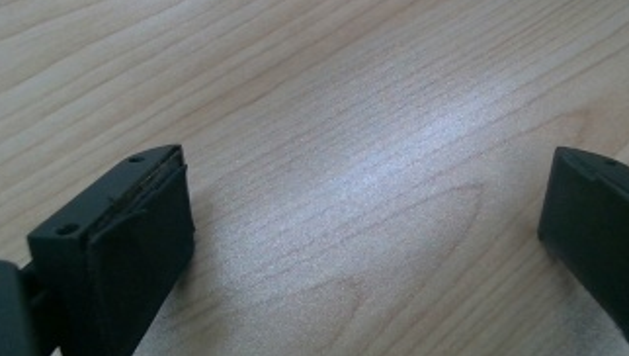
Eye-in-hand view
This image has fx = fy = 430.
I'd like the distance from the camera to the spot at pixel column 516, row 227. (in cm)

Approx. 10.1 cm.

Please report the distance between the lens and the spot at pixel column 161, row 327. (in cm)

Approx. 9.5 cm.

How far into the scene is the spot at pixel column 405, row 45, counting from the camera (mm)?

Approx. 124 mm.

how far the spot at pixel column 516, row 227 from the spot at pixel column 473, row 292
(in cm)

Approx. 2.0 cm.

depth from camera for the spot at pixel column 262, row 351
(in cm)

Approx. 9.3 cm.

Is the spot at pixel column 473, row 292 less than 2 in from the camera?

No.

